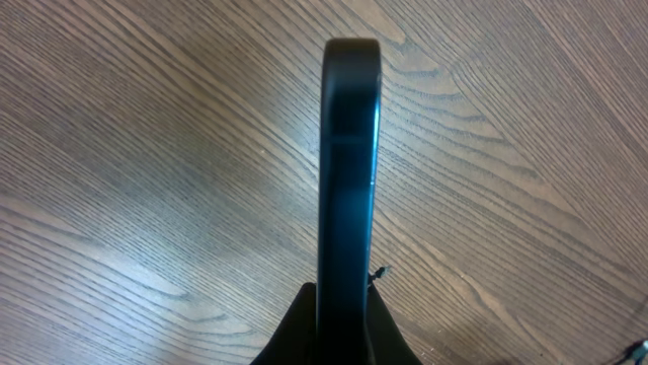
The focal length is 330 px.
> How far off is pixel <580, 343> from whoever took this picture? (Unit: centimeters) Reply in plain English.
Pixel <580, 343> lies at roughly 38.4 centimeters from the camera.
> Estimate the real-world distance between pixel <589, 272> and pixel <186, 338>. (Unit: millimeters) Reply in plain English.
distance from pixel <589, 272> to pixel <186, 338> is roughly 425 millimeters
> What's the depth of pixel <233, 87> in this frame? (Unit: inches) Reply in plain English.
Looking through the camera, pixel <233, 87> is about 9.9 inches away.
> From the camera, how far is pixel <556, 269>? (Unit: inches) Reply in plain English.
Looking through the camera, pixel <556, 269> is about 13.8 inches away.
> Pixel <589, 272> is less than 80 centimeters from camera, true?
yes
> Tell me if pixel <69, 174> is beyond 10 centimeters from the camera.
yes
